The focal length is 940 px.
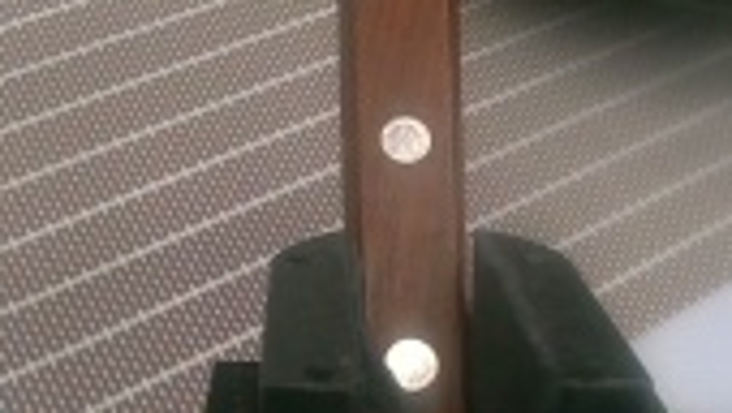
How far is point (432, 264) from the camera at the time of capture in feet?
0.325

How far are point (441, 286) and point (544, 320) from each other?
0.016m

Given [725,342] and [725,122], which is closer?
[725,342]

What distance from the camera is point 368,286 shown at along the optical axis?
0.098m

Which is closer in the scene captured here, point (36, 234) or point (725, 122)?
point (36, 234)

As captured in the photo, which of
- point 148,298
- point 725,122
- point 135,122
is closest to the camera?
point 148,298

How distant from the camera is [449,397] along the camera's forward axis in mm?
96

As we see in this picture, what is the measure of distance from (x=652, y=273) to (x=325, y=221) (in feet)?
0.242

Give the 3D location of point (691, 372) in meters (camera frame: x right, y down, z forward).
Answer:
(0.069, 0.035, 0.199)

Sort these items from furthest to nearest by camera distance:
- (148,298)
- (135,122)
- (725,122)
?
(725,122) > (135,122) > (148,298)

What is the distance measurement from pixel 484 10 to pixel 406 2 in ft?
0.447

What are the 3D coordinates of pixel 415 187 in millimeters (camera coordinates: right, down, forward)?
(5, -2, 101)

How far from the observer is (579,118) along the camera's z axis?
229 mm

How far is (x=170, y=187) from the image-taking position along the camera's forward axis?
196 mm

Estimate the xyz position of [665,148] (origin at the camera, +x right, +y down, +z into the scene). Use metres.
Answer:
(0.071, -0.013, 0.230)

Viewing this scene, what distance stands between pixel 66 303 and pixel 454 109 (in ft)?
0.342

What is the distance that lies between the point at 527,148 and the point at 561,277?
12.9cm

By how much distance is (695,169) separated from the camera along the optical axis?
228 millimetres

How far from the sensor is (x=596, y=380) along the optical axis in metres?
0.076

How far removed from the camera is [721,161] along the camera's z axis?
0.232m

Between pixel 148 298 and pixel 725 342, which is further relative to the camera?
pixel 725 342

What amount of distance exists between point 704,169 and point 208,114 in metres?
0.118

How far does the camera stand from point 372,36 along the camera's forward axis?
10.5 centimetres
